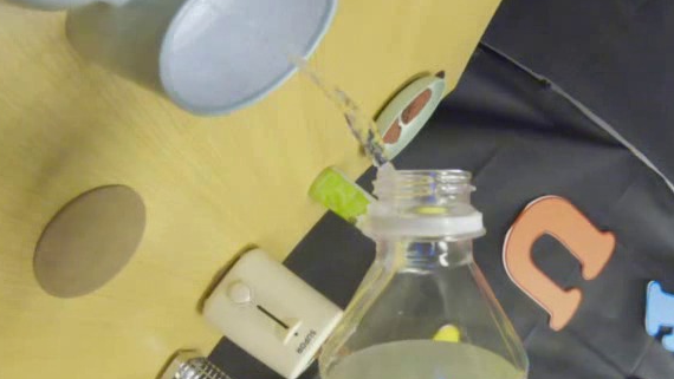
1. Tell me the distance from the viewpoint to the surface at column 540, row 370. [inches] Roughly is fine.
Roughly 26 inches.
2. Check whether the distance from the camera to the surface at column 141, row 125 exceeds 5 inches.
Yes.
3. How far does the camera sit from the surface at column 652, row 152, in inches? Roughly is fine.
Roughly 33 inches.
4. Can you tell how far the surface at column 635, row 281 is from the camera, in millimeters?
Roughly 741 millimeters.
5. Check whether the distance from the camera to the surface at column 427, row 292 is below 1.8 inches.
No.
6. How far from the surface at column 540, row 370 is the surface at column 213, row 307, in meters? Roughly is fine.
Roughly 0.70 meters.
